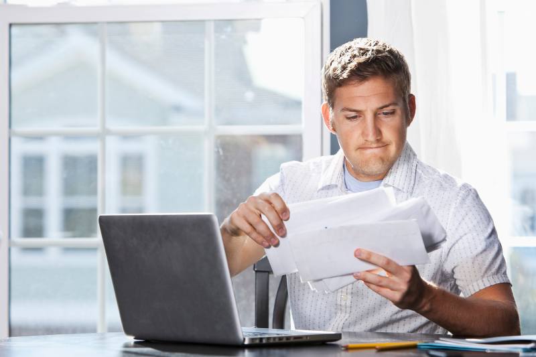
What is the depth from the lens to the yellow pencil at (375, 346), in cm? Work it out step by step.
Edge pixels: (342, 347), (417, 344)
Physical size across the view ≈ 11.0 cm
Size in the image = √((417 − 342)² + (347 − 344)²) = 75 px
Focal length ≈ 1310 px
Distance = focal length × physical size ÷ size in the image = 1310 × 11.0 ÷ 75 = 192.1 cm
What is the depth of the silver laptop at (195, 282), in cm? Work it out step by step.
Edge pixels: (125, 333), (340, 333)
Physical size across the view ≈ 31.6 cm
Size in the image = 340 − 125 = 215 px
Distance = focal length × physical size ÷ size in the image = 1310 × 31.6 ÷ 215 = 192.5 cm
